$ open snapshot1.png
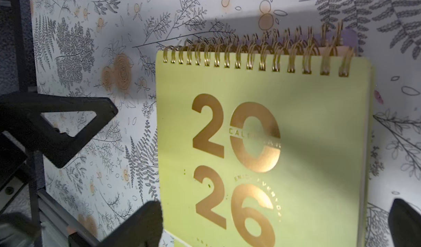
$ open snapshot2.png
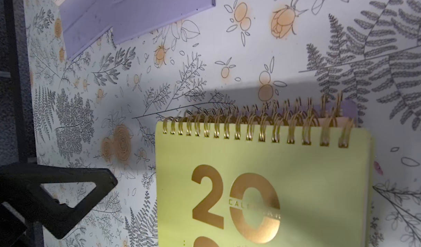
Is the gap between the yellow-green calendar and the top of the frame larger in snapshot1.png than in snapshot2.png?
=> No.
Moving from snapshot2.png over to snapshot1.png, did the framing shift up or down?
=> Down.
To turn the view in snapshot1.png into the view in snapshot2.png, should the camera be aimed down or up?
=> Up.
